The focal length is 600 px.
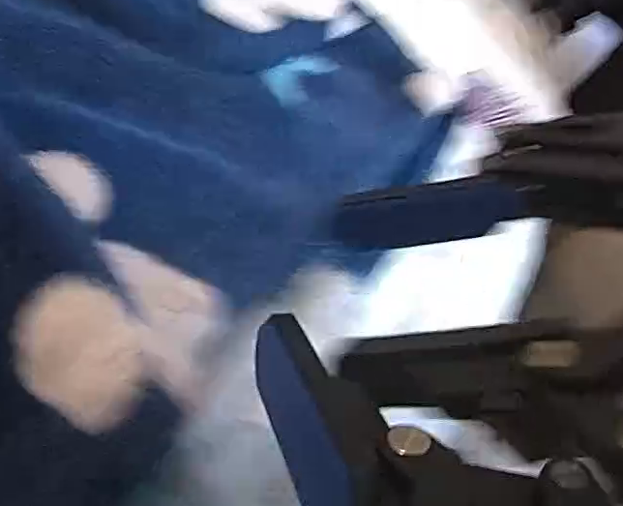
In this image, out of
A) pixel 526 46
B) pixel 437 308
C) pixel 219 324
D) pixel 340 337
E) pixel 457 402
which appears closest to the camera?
pixel 457 402

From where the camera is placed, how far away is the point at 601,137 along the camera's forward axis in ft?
0.552

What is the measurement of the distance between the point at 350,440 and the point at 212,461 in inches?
2.36

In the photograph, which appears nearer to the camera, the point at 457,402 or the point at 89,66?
the point at 457,402

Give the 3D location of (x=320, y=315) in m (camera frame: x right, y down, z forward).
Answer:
(0.003, 0.017, 0.165)

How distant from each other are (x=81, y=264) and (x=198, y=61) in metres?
0.088

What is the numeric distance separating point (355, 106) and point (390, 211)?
0.066 meters

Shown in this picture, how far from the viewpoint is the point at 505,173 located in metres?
0.169

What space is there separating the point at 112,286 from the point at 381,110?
0.139 metres

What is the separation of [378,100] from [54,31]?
0.403 feet

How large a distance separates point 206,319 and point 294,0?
0.145 meters

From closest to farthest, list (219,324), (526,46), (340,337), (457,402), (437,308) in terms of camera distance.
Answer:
(457,402)
(219,324)
(340,337)
(437,308)
(526,46)

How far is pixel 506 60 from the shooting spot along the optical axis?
0.386 m

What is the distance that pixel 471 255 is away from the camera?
234mm

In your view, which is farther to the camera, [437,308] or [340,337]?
[437,308]

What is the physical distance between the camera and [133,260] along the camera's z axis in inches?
5.02

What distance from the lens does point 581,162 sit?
16.8cm

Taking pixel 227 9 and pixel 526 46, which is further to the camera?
pixel 526 46

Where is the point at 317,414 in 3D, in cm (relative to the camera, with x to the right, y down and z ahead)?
(0.2, 2.5, 9.3)

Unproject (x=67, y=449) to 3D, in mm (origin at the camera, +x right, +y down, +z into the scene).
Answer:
(-45, 39, 106)

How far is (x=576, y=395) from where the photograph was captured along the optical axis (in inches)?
4.08

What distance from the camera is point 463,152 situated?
267 mm

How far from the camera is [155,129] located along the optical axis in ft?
0.497
